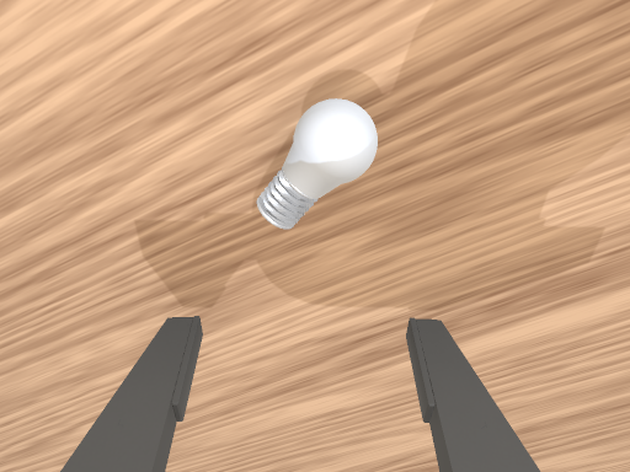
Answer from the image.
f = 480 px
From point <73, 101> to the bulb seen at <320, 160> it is 6 centimetres.
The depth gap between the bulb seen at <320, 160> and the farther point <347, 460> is 11 centimetres.
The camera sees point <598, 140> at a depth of 12 centimetres.
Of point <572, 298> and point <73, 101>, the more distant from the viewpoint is point <572, 298>.
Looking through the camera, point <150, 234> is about 14 centimetres away.
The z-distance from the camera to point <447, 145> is 12 centimetres.
